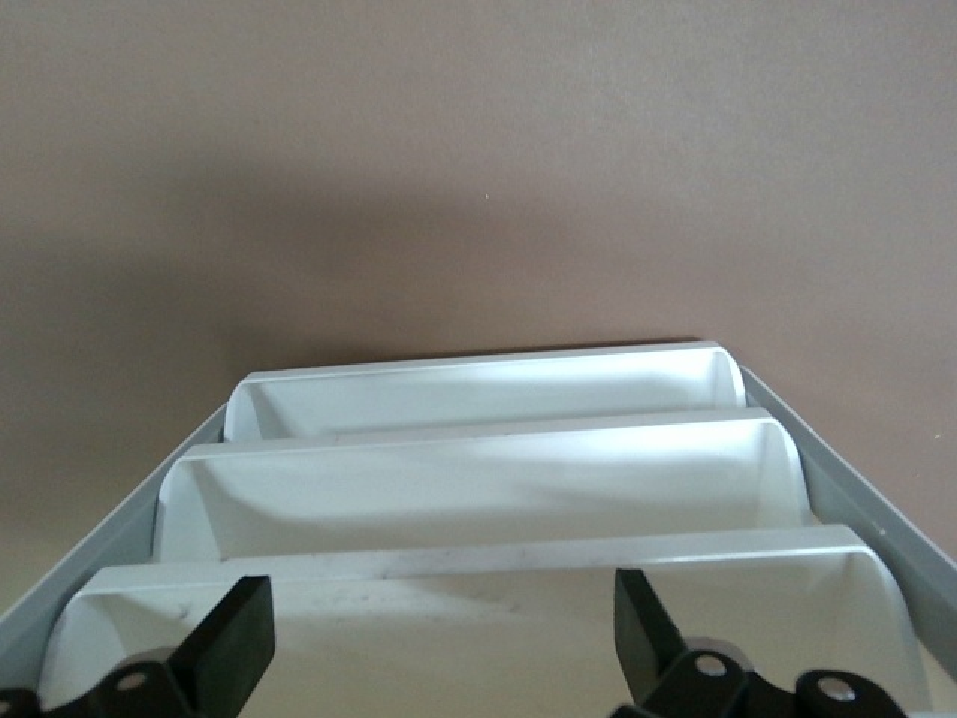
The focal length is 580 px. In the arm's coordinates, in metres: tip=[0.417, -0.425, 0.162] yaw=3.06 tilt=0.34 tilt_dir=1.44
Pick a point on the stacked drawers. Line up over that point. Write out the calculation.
Stacked drawers: at (480, 494)
Where the gripper would land: (461, 425)
Error right in the picture ~ 0.007 m
Error up in the picture ~ -0.028 m
Picture right, in the arm's axes = (cos(yaw), sin(yaw)) = (cos(3.06), sin(3.06)) = (-0.997, 0.082)
Picture up, in the arm's axes = (-sin(yaw), cos(yaw)) = (-0.082, -0.997)
Move = error right * picture right + error up * picture up = 0.007 * (-0.997, 0.082) + (-0.028) * (-0.082, -0.997) = (-0.005, 0.028) m
Goal = tip + move = (0.417, -0.425) + (-0.005, 0.028) = (0.412, -0.397) m
Length of the move = sqrt((-0.005)**2 + 0.028**2) = 0.028 m
Lined up before the move (within 0.02 m)? 0.028 >= 0.02, so no
